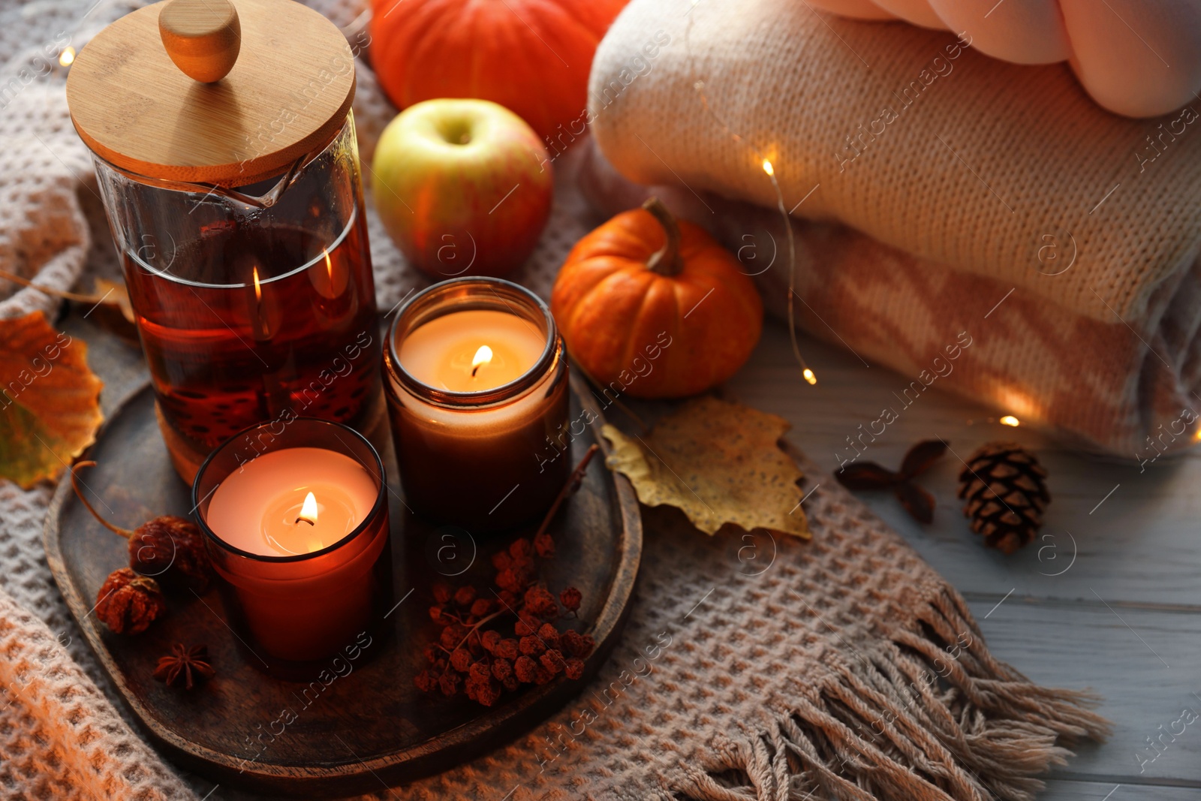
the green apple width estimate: 3.2 inches.
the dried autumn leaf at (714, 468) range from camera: 26.3 inches.
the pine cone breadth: 1.4 inches.
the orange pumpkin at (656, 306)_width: 3.5 inches.
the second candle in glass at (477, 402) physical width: 2.6 inches.
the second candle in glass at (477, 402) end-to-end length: 3.7 inches.
